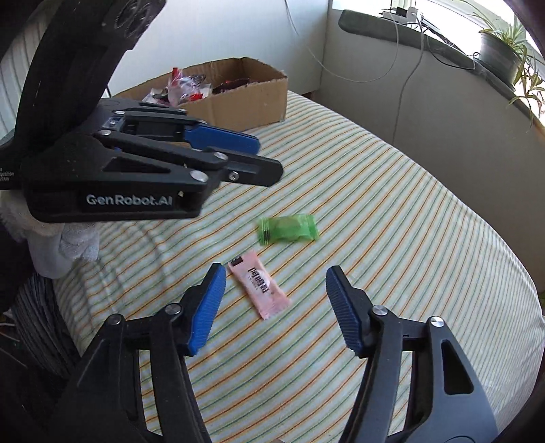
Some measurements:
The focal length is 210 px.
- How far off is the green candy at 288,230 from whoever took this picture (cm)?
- 16.6cm.
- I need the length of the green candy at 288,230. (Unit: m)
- 0.049m.
